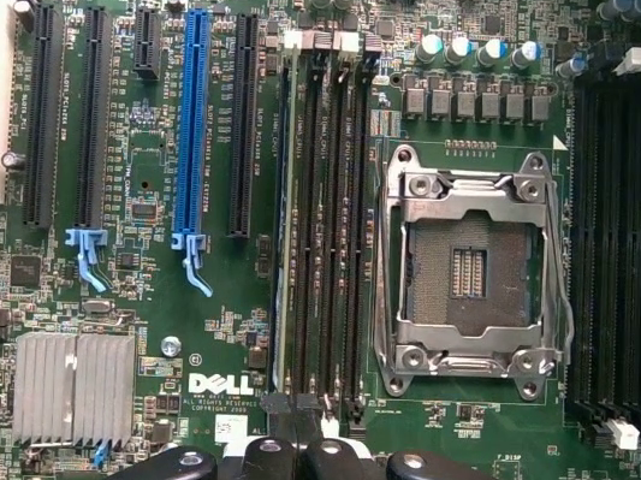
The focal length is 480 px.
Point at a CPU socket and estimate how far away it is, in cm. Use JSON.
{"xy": [470, 270], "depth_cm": 19.5}
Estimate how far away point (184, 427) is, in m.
0.19
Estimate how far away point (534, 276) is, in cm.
19.6
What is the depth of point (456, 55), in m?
0.19
